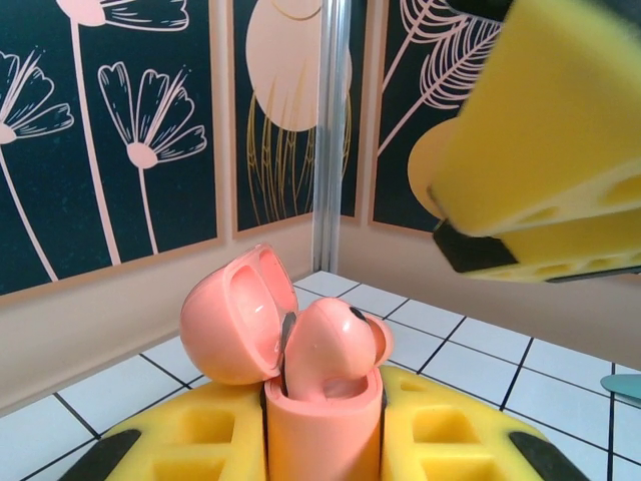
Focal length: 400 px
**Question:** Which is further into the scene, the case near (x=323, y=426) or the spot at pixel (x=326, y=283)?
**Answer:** spot at pixel (x=326, y=283)

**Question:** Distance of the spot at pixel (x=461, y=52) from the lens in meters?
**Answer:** 0.626

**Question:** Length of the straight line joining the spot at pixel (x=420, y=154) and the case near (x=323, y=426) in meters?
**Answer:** 0.692

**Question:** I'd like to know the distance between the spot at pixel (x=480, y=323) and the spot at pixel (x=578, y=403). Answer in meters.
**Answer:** 0.188

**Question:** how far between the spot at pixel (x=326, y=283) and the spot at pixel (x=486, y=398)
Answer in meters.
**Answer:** 0.364

